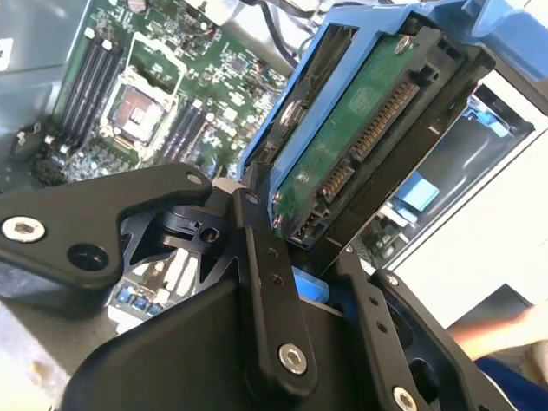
> How far does pixel (57, 279) lie from the point of view of this shot? [cm] Round it. Format: JSON
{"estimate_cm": 6}
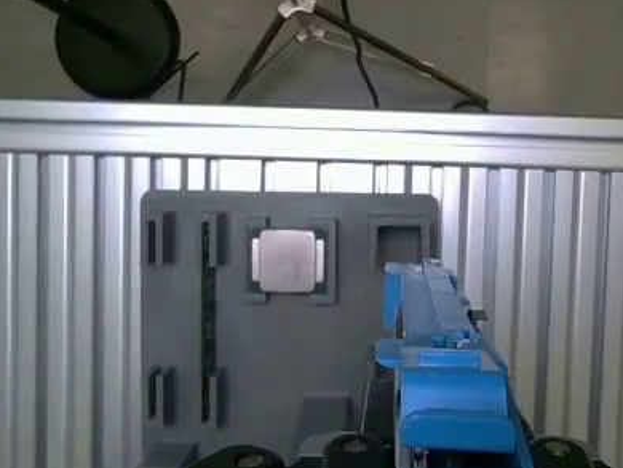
> How far does pixel (390, 190) lie from the point of view of this shot? [cm] Round it. Format: JSON
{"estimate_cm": 44}
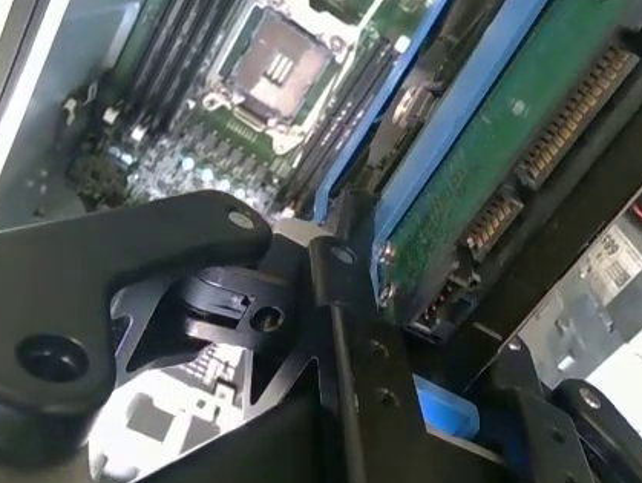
> How far does pixel (489, 174) lie from the point of view of this shot? [cm] Round it. Format: JSON
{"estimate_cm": 11}
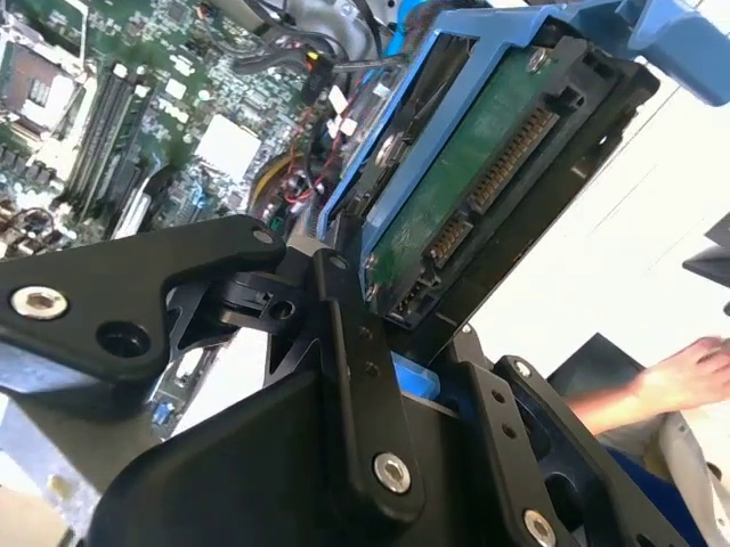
> How far does pixel (242, 263) lie from the point of view of this shot? [cm] Round it. Format: JSON
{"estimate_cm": 10}
